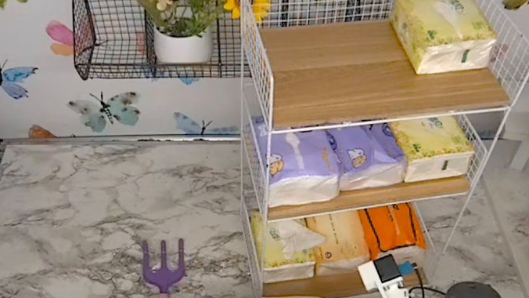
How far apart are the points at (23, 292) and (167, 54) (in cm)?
47.1
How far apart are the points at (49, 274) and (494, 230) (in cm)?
81.2
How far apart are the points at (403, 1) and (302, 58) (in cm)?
15.0
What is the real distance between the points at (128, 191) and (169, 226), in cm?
12.0
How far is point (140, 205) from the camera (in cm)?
113.8
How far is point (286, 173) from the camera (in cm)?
77.4
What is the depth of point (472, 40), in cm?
71.1
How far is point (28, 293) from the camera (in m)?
1.01
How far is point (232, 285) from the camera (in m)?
1.02
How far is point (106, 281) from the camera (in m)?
1.02
